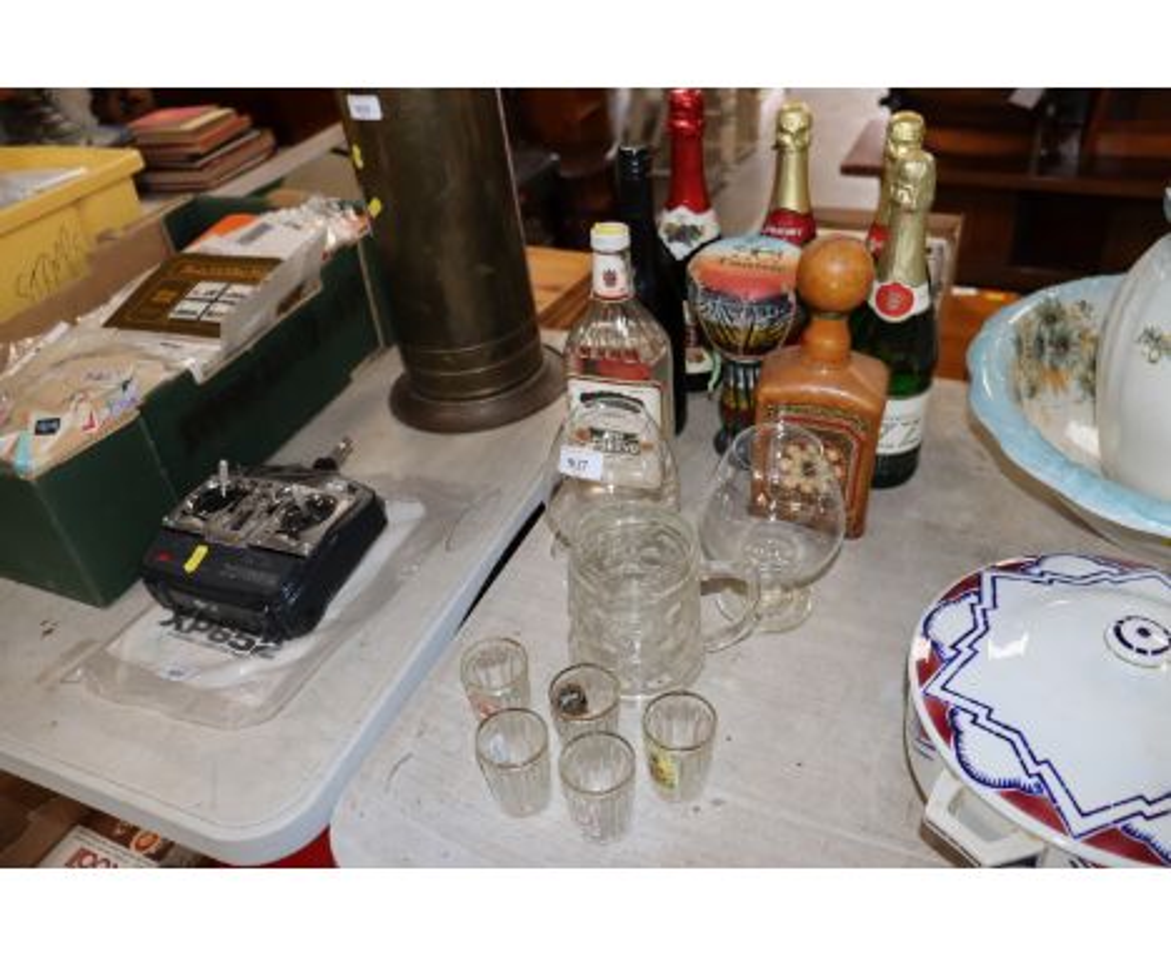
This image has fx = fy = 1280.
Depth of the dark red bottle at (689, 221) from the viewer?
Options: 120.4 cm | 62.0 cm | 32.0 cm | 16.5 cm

120.4 cm

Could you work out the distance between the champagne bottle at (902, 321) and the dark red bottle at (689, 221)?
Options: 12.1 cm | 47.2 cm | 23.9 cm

23.9 cm

